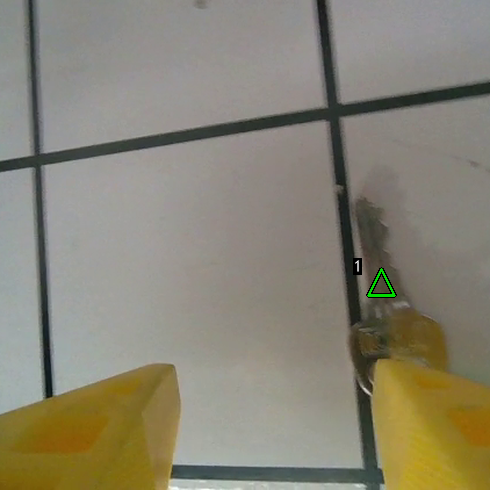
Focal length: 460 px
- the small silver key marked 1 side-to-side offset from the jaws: right by 2.9 cm
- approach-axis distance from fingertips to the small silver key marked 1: 3.6 cm
